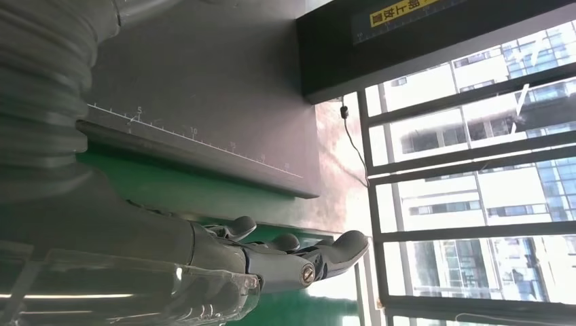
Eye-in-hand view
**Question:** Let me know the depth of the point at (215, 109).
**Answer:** 277 millimeters.

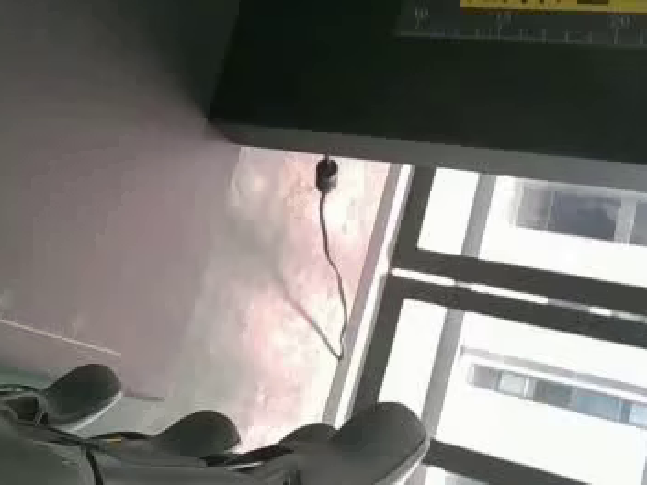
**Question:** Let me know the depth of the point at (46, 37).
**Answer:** 289 millimeters.

